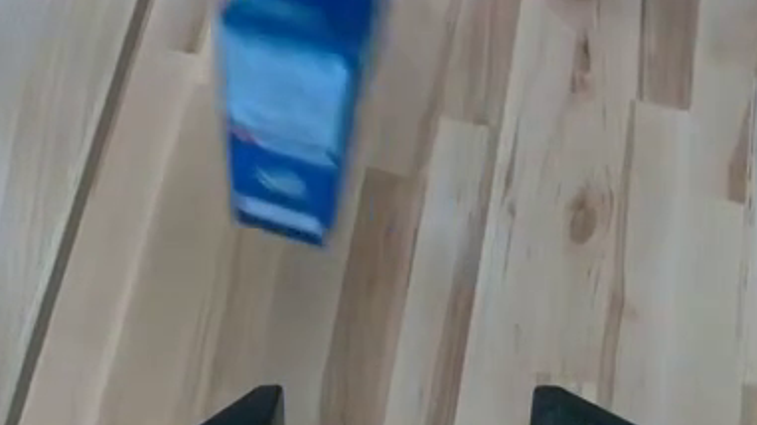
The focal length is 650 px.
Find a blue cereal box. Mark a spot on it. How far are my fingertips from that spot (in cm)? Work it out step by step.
Where the fingertips would meet: at (417, 417), depth ~ 11.0 cm
Blue cereal box: at (302, 0), depth ~ 16.7 cm
Ahead = object depth - fingertip depth = 16.7 - 11.0 = 5.7 cm
Right of the fingertips ~ -2.4 cm
Down from the fingertips ~ -9.8 cm
Total distance = sqrt(ahead**2 + right**2 + down**2) = sqrt(5.7**2 + (-2.4)**2 + (-9.8)**2) = 11.6 cm
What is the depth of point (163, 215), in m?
0.438
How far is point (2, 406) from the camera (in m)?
0.265
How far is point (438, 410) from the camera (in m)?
0.415
